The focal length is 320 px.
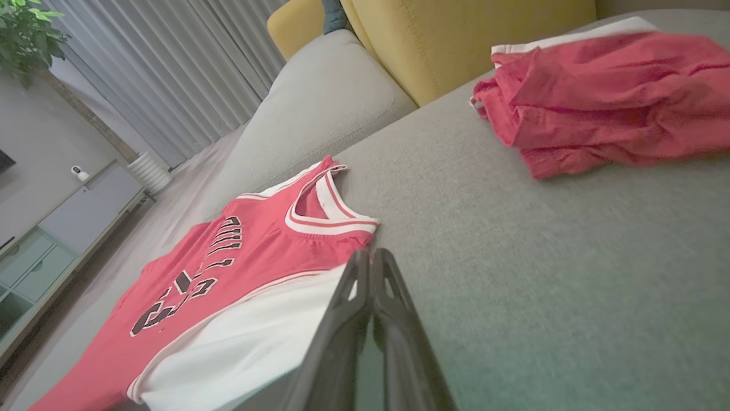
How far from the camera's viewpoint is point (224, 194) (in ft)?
2.350

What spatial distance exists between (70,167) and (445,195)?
363.9 centimetres

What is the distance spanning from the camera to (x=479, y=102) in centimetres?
29.8

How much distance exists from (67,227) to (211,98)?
201.8 centimetres

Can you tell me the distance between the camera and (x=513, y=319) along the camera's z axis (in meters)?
0.163

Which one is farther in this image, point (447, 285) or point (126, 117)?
point (126, 117)

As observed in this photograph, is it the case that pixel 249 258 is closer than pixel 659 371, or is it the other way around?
pixel 659 371

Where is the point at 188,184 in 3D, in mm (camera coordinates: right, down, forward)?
(-1568, -182, 2821)

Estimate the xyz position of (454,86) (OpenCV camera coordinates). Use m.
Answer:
(0.154, -0.204, 0.560)

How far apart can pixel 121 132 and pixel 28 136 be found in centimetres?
92.4

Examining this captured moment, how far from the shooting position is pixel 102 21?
3168 mm

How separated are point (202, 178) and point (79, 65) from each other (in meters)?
2.141

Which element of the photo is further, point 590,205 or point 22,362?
point 22,362

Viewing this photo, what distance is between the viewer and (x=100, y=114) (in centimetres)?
324.1

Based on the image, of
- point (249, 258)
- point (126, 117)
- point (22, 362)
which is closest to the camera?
point (249, 258)

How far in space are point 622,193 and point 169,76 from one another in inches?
165.98

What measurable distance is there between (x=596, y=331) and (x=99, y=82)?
4625mm

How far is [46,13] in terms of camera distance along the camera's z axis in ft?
8.532

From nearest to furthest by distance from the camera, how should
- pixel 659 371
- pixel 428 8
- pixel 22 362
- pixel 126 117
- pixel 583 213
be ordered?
pixel 659 371 → pixel 583 213 → pixel 428 8 → pixel 22 362 → pixel 126 117

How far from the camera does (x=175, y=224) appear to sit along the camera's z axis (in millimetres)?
2079

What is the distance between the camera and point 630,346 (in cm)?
13.1

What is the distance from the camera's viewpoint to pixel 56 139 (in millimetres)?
2739

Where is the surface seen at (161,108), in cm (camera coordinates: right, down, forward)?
(-227.9, -108.1, 360.8)
